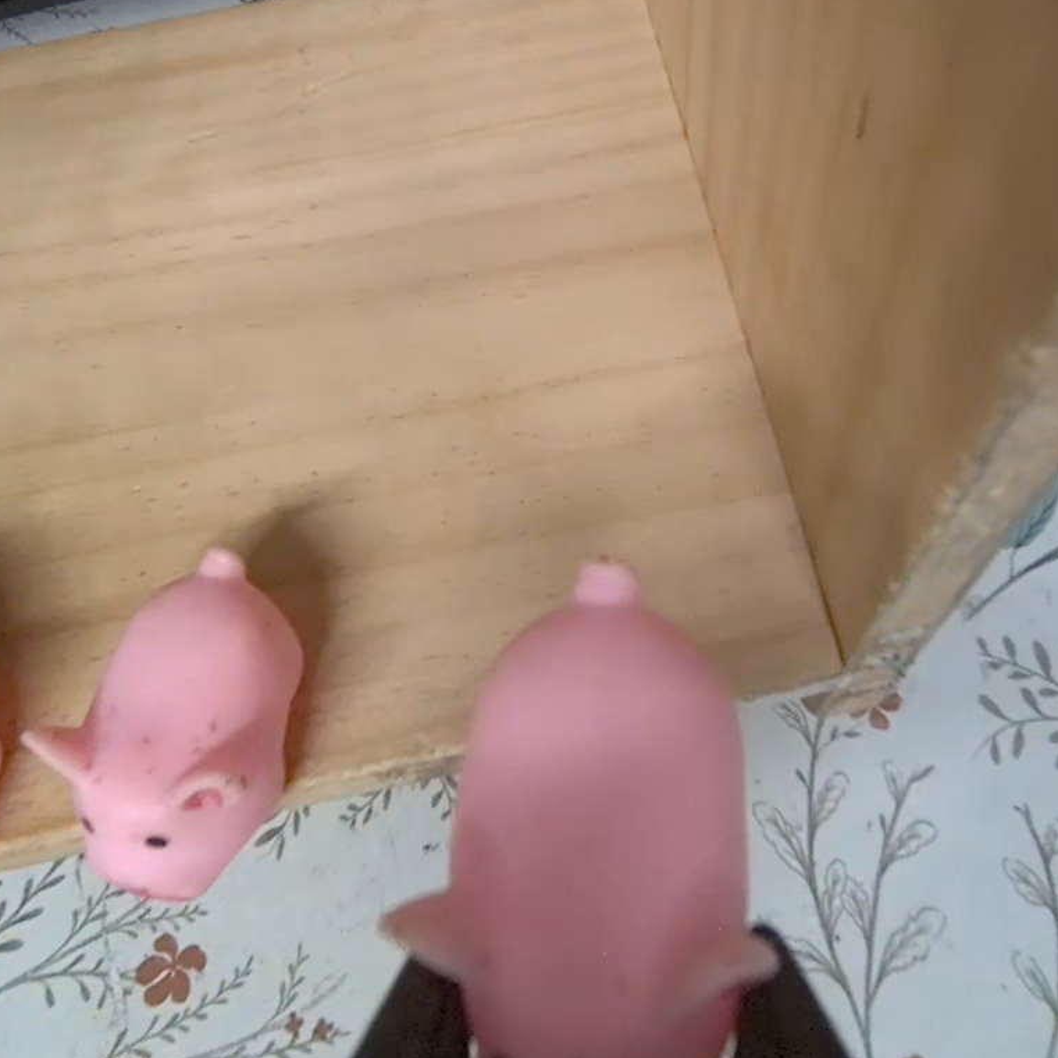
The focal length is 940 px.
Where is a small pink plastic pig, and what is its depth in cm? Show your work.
Pixel: (591, 940)
Opposite edges: (457, 810), (749, 931)
Apparent size = √((749 − 457)² + (931 − 810)²) = 316 px
Physical size ≈ 2.8 cm
Depth = focal length × physical size ÷ apparent size = 940 × 2.8 ÷ 316 = 8.3 cm
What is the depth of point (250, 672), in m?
0.15
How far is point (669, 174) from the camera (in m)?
0.22
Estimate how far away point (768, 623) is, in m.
0.17
